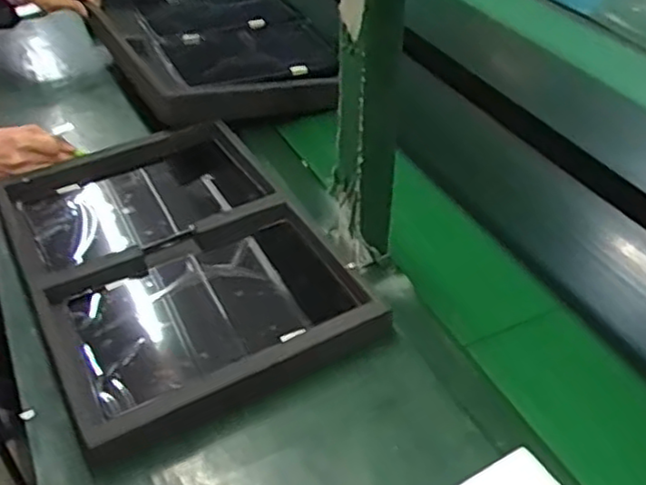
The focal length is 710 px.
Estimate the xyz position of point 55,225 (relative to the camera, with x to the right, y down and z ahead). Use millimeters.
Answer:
(-270, -17, 722)

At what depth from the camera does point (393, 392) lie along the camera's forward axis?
63.5 cm

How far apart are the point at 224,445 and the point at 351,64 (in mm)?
339

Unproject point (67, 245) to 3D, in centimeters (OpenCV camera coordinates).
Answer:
(-25.1, 0.3, 70.0)

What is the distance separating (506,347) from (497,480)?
188 millimetres

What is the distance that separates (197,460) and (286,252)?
0.246 meters

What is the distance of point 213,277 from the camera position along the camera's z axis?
696 millimetres

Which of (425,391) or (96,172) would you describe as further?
(96,172)

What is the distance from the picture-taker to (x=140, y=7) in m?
1.010

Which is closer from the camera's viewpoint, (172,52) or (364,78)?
(364,78)

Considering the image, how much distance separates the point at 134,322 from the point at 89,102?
0.393 metres

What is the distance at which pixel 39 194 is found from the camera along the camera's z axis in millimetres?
764

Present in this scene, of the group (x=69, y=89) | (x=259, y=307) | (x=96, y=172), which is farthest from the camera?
(x=69, y=89)

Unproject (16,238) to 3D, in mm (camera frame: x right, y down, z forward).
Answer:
(-306, -4, 713)

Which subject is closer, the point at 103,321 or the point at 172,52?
the point at 103,321

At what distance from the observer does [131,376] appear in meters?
0.605

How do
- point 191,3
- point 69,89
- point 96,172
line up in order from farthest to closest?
point 191,3, point 69,89, point 96,172

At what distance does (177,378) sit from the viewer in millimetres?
604

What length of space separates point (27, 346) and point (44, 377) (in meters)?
0.038

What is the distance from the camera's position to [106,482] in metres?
0.552

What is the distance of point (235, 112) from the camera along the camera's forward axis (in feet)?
2.916

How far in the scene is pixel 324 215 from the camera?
769 mm

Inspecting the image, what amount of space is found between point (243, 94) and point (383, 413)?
0.445 metres
